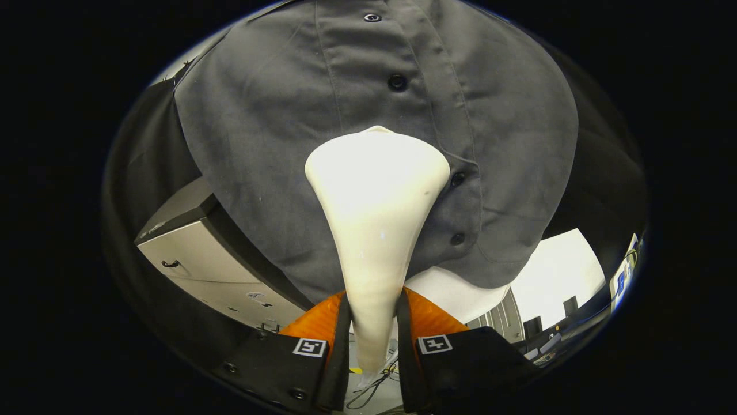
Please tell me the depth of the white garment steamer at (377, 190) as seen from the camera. Roughly 124 millimeters.
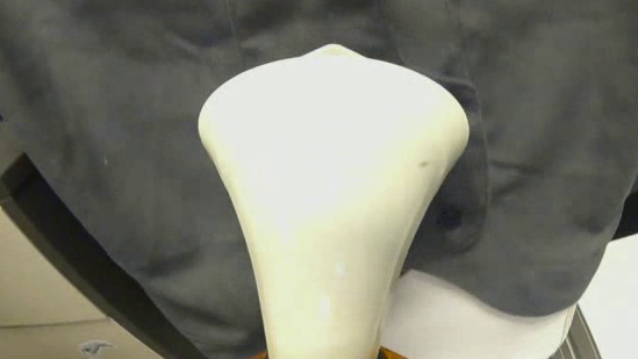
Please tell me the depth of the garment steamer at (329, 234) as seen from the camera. Roughly 123 millimeters.
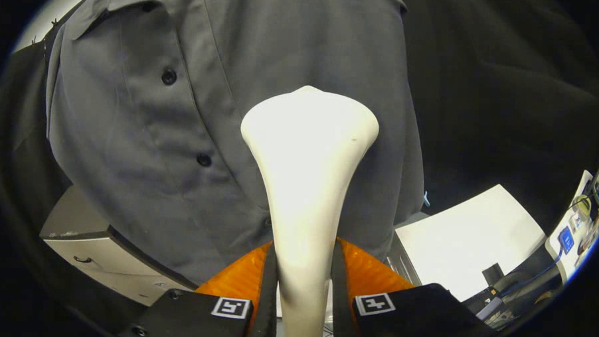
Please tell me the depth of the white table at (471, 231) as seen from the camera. Roughly 544 millimeters.
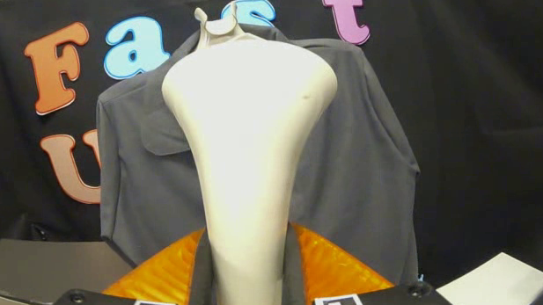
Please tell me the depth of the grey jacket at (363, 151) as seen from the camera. Roughly 395 millimeters.
